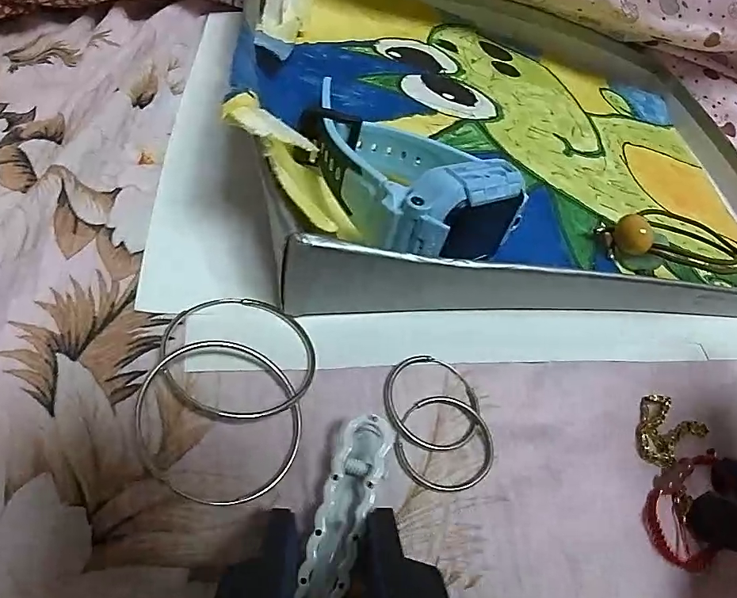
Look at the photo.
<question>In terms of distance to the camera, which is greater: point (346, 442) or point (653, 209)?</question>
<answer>point (653, 209)</answer>
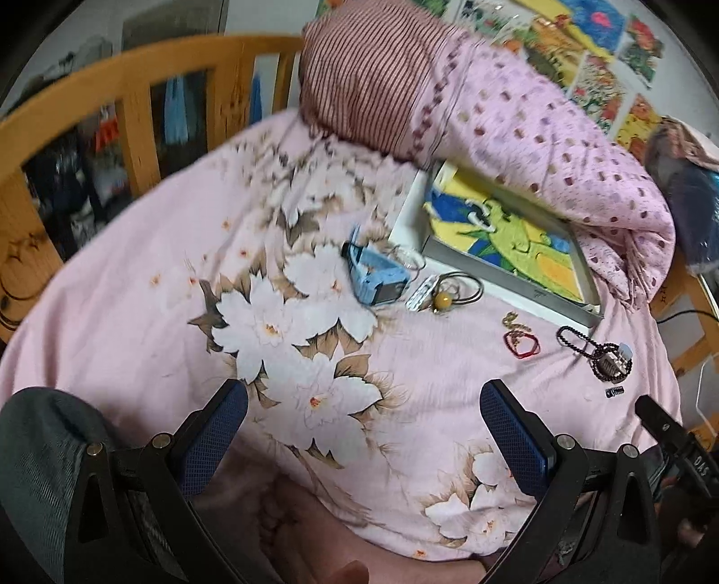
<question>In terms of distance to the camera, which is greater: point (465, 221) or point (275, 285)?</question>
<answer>point (465, 221)</answer>
